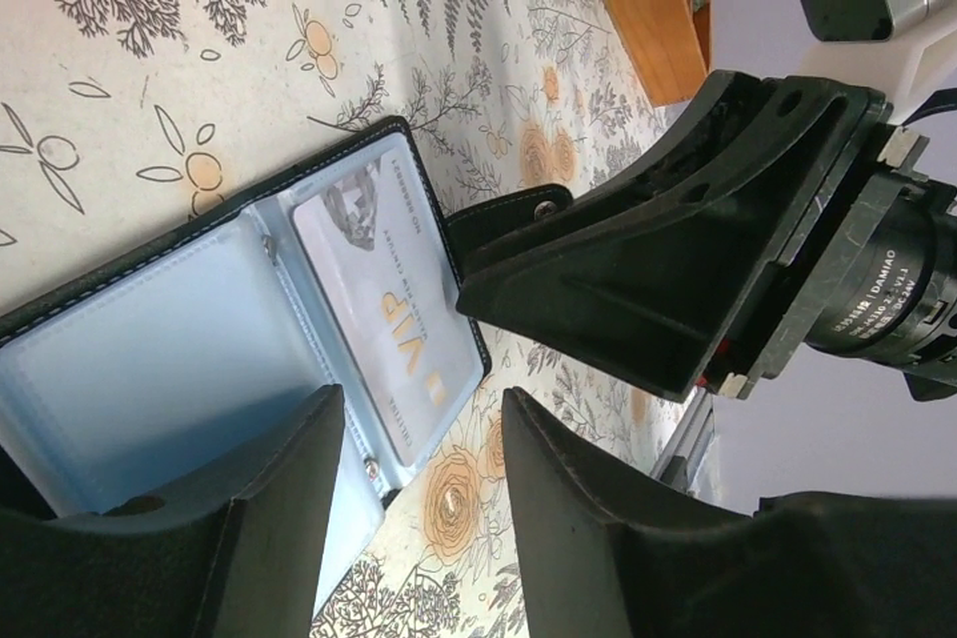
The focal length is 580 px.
Where does the white VIP card located at column 384, row 295 sit, left or right, with respect to the gripper?
=> left
Which of the holder located at column 131, row 361 or the strap located at column 517, row 220 is nearest the gripper's fingertips?
=> holder
Tell me the distance between the camera and the white VIP card located at column 384, row 295. Use m. Leave out the unit.
=> 0.170
